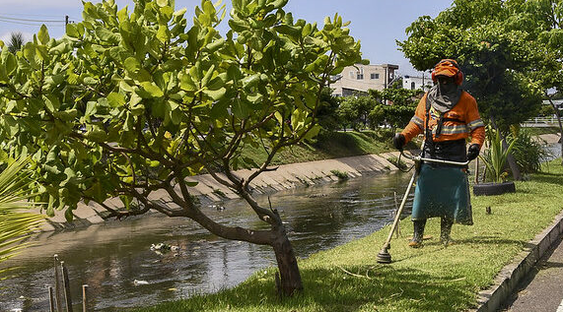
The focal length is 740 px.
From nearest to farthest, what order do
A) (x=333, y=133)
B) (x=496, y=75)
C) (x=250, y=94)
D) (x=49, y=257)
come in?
1. (x=250, y=94)
2. (x=49, y=257)
3. (x=496, y=75)
4. (x=333, y=133)

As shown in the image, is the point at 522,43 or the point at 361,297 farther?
the point at 522,43

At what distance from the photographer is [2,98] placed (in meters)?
5.59

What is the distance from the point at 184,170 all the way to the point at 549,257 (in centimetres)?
474

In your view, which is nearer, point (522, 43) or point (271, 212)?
point (271, 212)

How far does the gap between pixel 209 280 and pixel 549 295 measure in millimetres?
5151

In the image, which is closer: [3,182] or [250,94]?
[3,182]

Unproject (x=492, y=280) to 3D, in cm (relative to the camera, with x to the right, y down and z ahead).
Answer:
(198, 117, 686)

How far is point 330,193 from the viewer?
1029 inches

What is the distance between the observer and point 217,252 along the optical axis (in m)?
13.3

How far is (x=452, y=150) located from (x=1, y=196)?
5.89 m

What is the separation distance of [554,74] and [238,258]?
14.0 m

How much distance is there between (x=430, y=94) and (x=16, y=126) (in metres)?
5.21

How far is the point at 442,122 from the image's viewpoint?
8.86 m

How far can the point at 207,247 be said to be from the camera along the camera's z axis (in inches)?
550

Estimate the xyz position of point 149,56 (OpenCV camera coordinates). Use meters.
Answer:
(-0.97, -0.73, 5.47)

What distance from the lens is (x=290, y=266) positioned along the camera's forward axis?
6596 millimetres

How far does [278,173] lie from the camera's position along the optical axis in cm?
2963

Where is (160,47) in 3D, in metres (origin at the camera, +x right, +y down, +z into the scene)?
(-0.88, -0.78, 5.39)

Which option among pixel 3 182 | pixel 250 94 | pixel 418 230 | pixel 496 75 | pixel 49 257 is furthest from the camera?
pixel 496 75

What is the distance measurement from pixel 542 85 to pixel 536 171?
120 inches

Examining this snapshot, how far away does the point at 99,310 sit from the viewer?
9.01 meters

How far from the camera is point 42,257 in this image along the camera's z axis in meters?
14.2
